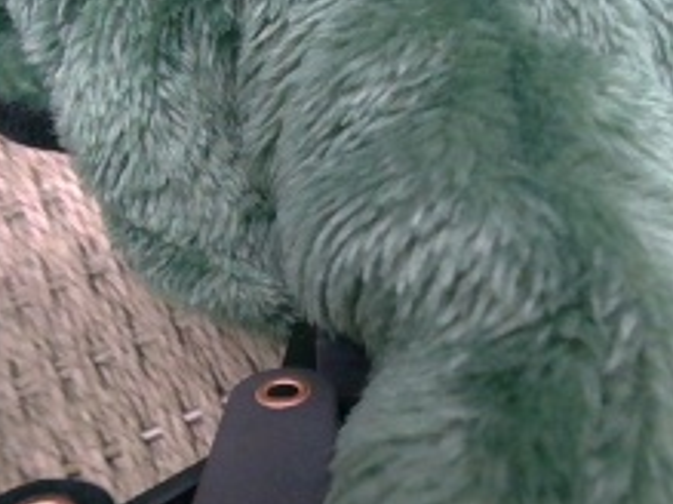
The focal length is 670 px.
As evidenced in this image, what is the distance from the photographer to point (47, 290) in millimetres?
195

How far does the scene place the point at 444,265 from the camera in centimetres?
6.5

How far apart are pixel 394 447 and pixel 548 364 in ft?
0.054

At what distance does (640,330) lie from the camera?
59 millimetres

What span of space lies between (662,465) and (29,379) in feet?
0.561

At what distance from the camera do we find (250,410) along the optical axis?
0.081m

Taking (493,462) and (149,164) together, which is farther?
(149,164)

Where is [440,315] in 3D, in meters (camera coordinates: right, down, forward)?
(0.010, 0.006, 0.065)

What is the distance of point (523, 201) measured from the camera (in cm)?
6.5

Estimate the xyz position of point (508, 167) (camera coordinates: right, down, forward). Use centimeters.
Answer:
(1.8, -0.9, 6.6)

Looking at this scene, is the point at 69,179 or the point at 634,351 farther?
the point at 69,179

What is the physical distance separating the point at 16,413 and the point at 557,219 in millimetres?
166

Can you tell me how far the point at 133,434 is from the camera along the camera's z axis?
0.180 m

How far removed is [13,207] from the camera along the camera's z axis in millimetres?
204

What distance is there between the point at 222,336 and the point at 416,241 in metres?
0.127

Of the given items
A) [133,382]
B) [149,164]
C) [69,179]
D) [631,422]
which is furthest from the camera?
[69,179]

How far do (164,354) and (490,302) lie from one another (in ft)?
0.455

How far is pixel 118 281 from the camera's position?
194 millimetres

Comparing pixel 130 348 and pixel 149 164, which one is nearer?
pixel 149 164

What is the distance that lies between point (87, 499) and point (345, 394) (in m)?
0.031

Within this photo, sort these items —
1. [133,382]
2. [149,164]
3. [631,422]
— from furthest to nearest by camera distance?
1. [133,382]
2. [149,164]
3. [631,422]

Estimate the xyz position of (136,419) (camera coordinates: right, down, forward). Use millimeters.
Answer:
(-52, 44, 181)

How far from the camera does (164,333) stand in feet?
0.615
